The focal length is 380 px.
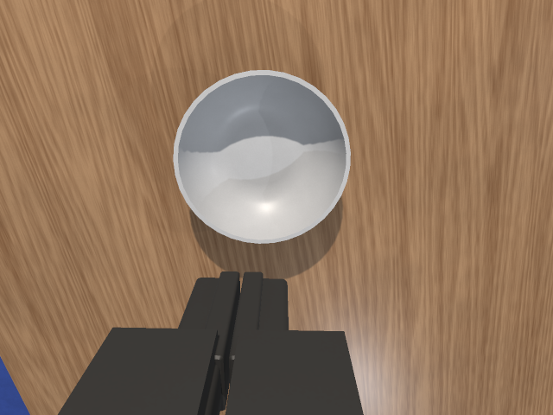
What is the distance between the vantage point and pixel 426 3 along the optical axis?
0.260 metres

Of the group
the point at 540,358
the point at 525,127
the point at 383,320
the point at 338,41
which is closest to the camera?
the point at 338,41

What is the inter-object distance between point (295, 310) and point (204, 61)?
0.711ft

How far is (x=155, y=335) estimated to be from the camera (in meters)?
0.076

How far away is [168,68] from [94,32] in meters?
0.051

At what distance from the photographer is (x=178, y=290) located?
327 mm

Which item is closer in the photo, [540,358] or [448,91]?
[448,91]

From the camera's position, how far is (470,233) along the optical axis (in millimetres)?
324

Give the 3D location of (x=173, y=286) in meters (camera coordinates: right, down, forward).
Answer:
(-0.087, 0.067, 0.326)

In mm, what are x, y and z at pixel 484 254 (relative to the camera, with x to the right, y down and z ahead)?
(179, 41, 332)

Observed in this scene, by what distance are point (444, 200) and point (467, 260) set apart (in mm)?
64

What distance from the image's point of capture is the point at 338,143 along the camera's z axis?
0.264m

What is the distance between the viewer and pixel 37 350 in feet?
1.117

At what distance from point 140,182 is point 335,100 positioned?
0.158 meters

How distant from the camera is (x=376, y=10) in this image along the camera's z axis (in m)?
0.260

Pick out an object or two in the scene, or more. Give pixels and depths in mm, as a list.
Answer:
- bowl (262,156): 286 mm

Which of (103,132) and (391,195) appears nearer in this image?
(103,132)

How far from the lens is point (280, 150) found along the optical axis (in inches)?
11.24
